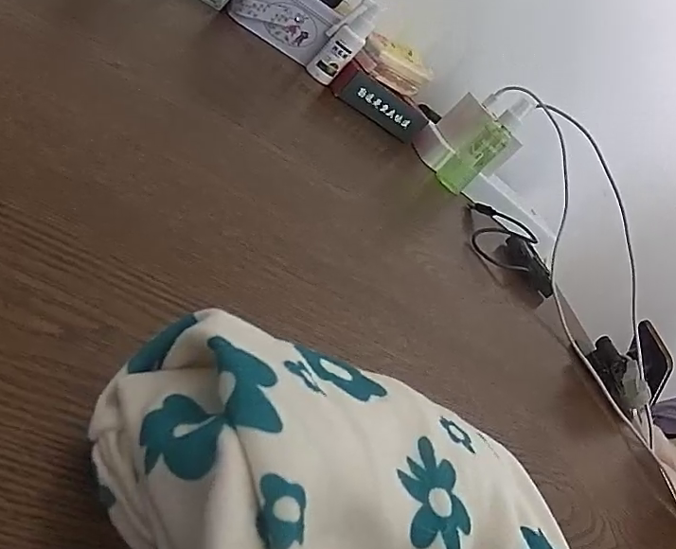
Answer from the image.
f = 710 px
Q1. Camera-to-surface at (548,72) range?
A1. Roughly 0.82 meters.

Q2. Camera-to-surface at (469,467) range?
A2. Roughly 0.18 meters.

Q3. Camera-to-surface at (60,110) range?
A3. Roughly 0.29 meters.

